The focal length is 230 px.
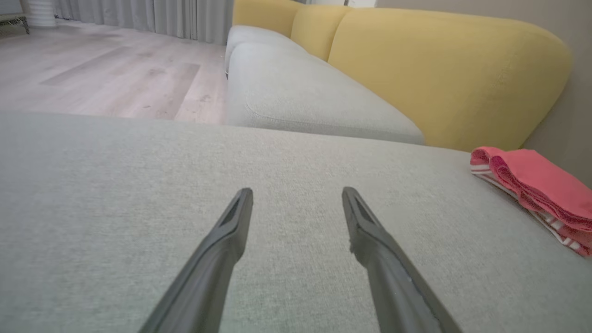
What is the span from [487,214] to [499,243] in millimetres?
53

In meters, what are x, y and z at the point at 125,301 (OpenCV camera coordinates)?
(-0.098, 0.071, 0.124)

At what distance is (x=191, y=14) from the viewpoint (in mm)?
2798

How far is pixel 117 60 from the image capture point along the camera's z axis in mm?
1653

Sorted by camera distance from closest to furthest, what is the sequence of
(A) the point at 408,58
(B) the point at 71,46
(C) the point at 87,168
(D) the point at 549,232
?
(C) the point at 87,168, (D) the point at 549,232, (A) the point at 408,58, (B) the point at 71,46

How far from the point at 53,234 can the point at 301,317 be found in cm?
17.4

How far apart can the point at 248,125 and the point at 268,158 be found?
0.29 meters

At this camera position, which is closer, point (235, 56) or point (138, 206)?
point (138, 206)

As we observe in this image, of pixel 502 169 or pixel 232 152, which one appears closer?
pixel 232 152

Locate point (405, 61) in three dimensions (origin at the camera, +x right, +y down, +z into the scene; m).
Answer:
(0.410, -0.433, 0.837)

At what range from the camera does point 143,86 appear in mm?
1342

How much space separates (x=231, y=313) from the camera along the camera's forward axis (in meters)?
0.13

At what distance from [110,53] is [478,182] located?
2494 mm

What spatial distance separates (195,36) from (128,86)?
2142 millimetres

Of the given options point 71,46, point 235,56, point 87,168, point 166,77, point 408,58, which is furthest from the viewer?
point 71,46

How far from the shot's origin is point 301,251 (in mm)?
175

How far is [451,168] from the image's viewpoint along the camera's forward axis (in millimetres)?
383

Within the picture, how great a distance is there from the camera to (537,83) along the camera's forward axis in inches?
22.19

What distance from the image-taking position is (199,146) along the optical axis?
0.27 m

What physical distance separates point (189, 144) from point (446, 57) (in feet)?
2.60

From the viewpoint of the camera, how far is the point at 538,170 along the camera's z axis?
1.063ft

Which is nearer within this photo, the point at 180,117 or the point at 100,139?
the point at 100,139

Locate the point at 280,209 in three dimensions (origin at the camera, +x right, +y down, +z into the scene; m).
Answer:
(-0.014, 0.029, 0.206)
